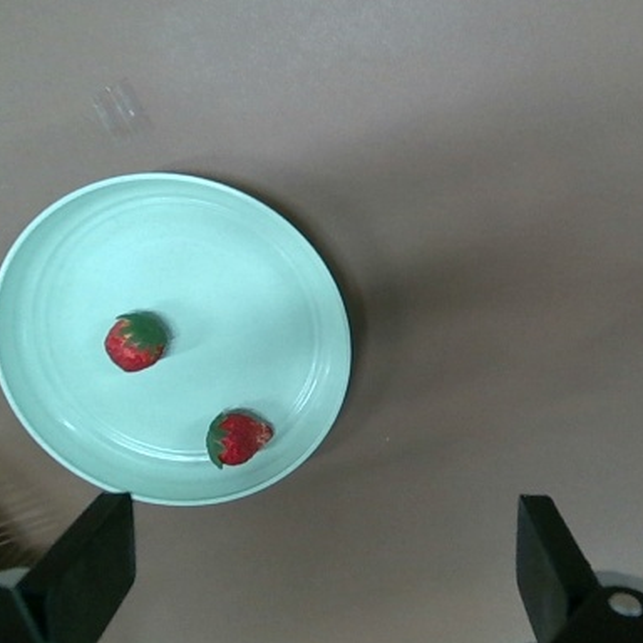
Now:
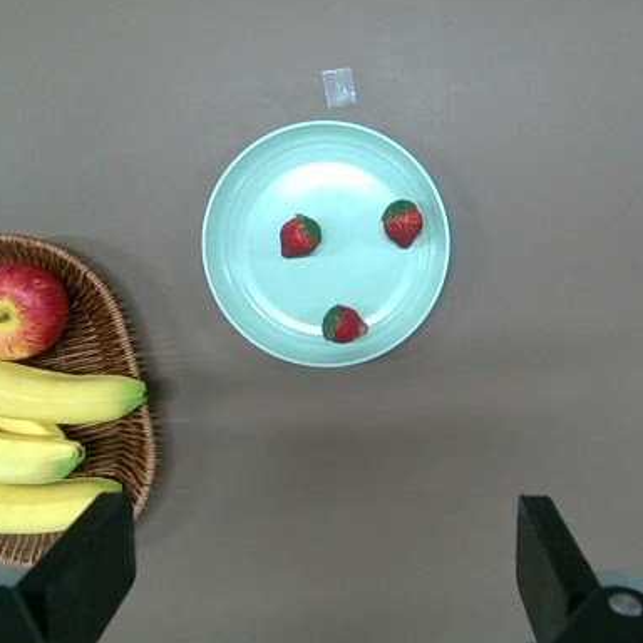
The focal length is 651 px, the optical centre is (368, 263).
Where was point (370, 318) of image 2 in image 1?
[272, 416]
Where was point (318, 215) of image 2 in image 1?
[156, 300]
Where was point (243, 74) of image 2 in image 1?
out of view
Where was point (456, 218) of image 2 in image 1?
[346, 252]
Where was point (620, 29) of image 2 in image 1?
out of view
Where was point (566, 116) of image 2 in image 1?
[471, 61]
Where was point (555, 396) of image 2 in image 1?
[546, 444]
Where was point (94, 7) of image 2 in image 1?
out of view
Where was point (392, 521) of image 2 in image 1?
[378, 632]
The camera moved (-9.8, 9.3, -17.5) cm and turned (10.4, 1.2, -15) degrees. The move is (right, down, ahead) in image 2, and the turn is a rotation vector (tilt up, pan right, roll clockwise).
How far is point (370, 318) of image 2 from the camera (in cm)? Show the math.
In image 1: (272, 416)
Lens distortion: small
With the camera's turn undone = (272, 416) rotated by (-10.4, -1.2, 15) degrees = (197, 512)
Shift in y = 512 - 318 = 194 px
Pixels from centre = 512 - 263 = 249 px
Depth = (focal length × move down - pixels from centre × move ahead) / shift = (651 × 9.3 - 249 × (-17.5)) / 194 = (6054.3 - (-4357.5)) / 194 = 10411.8 / 194 = 53.7 cm
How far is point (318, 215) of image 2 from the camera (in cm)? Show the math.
In image 1: (156, 300)
Lens distortion: small
With the camera's turn undone = (156, 300) rotated by (-10.4, -1.2, 15) degrees = (119, 360)
Shift in x = 119 - 318 = -199 px
Pixels from centre = 119 - 368 = -249 px
Depth = (focal length × move right - pixels from centre × move ahead) / shift = (651 × (-9.8) - (-249) × (-17.5)) / (-199) = (-6379.8 - 4357.5) / (-199) = -10737.3 / (-199) = 54.0 cm
